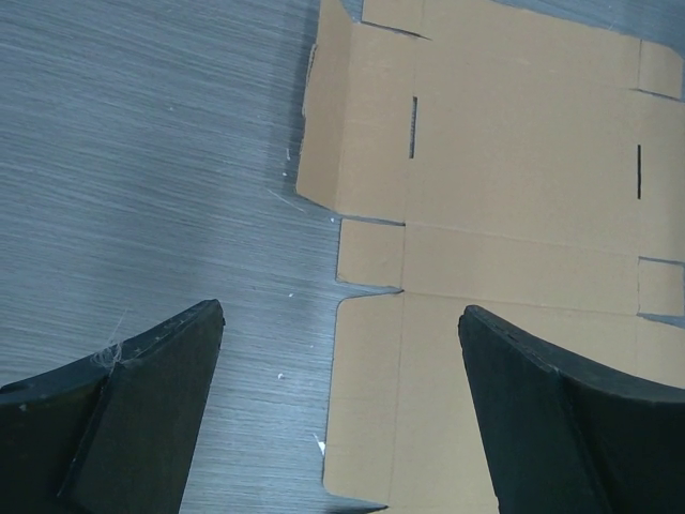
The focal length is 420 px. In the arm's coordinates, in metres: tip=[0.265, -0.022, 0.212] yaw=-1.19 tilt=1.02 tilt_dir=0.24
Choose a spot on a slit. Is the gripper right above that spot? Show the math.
Slit: at (414, 101)
Going straight down, the gripper lands at: (284, 308)
Gap right in the image ~ 0.116 m
Gap up in the image ~ 0.193 m
Image right, in the arm's axes = (cos(yaw), sin(yaw)) = (cos(-1.19), sin(-1.19)) = (0.372, -0.928)
Image up, in the arm's axes = (-sin(yaw), cos(yaw)) = (0.928, 0.372)
Move = gap right * image right + gap up * image up = 0.116 * (0.372, -0.928) + 0.193 * (0.928, 0.372) = (0.222, -0.036) m
Goal = tip + move = (0.265, -0.022) + (0.222, -0.036) = (0.487, -0.058) m
Distance to move = sqrt(0.222**2 + (-0.036)**2) = 0.225 m
Lined up (within 0.02 m)? 0.225 >= 0.02, so no
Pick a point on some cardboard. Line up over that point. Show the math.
Cardboard: at (512, 136)
Going straight down, the gripper lands at: (284, 308)
Gap right in the image ~ 0.217 m
Gap up in the image ~ 0.169 m
Image right, in the arm's axes = (cos(yaw), sin(yaw)) = (cos(-1.19), sin(-1.19)) = (0.372, -0.928)
Image up, in the arm's axes = (-sin(yaw), cos(yaw)) = (0.928, 0.372)
Move = gap right * image right + gap up * image up = 0.217 * (0.372, -0.928) + 0.169 * (0.928, 0.372) = (0.238, -0.139) m
Goal = tip + move = (0.265, -0.022) + (0.238, -0.139) = (0.503, -0.161) m
Distance to move = sqrt(0.238**2 + (-0.139)**2) = 0.276 m
Already lined up (within 0.02 m)? 0.276 >= 0.02, so no
